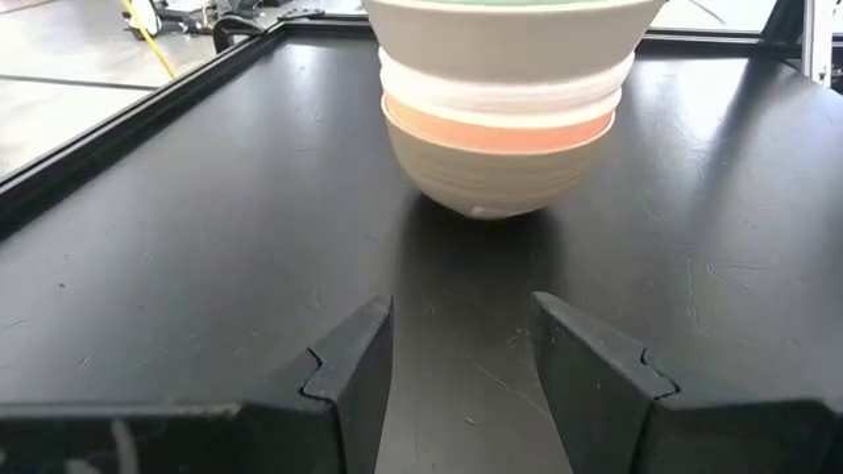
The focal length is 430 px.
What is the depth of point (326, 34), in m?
0.68
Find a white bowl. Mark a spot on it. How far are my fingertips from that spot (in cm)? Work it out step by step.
Where the fingertips would meet: at (464, 315), depth ≈ 11.0 cm
White bowl: at (536, 44), depth ≈ 18.5 cm
Forward = object depth - fingertip depth = 18.5 - 11.0 = 7.5 cm
Right of the fingertips ≈ 3.9 cm
Down from the fingertips ≈ -10.5 cm
Total distance = √(forward² + right² + down²) = √(7.5² + 3.9² + (-10.5)²) = 13.5 cm
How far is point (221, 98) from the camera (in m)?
0.49
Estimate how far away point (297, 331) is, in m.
0.23
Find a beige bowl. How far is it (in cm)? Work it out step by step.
Position in the image: (493, 184)
Opposite edges: (397, 158), (588, 169)
Size in the image = √((588 - 397)² + (169 - 158)²) = 191 px
Physical size ≈ 11.6 cm
Depth = focal length × physical size / size in the image = 430 × 11.6 / 191 = 26.1 cm
